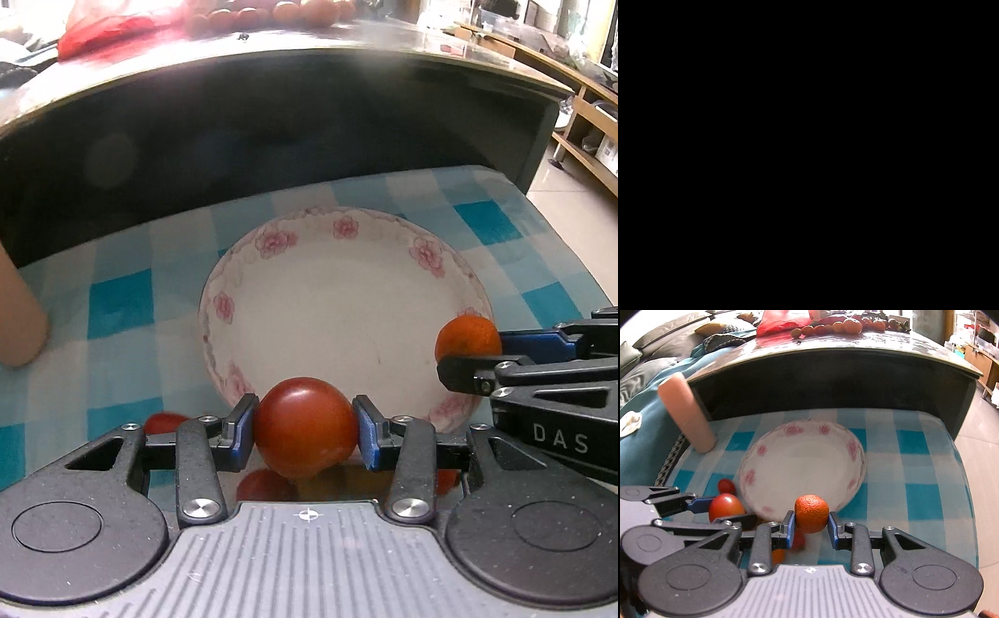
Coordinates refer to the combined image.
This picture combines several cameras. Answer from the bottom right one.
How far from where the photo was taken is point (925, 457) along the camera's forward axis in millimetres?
247

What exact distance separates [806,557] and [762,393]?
0.317 m

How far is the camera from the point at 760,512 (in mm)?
211

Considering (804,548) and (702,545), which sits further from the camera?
(804,548)

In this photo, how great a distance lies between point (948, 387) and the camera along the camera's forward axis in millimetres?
227

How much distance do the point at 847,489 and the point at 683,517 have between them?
290 mm

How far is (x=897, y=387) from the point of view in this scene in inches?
10.52

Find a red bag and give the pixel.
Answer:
(783,321)

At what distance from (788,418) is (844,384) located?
5.35 inches

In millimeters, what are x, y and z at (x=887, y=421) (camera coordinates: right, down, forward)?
(146, -102, 302)

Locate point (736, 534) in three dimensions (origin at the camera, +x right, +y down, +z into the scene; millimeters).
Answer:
(-38, 31, 82)

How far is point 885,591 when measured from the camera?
0.043 meters

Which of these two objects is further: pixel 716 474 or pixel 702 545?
pixel 716 474

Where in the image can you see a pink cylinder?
(687,414)

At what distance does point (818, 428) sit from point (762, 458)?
0.109 metres

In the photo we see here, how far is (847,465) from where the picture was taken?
0.251m

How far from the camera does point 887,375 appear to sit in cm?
25.3

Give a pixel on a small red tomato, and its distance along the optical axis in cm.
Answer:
(727, 485), 25.6 cm

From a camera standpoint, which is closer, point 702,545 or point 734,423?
point 702,545

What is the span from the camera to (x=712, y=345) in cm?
49.9
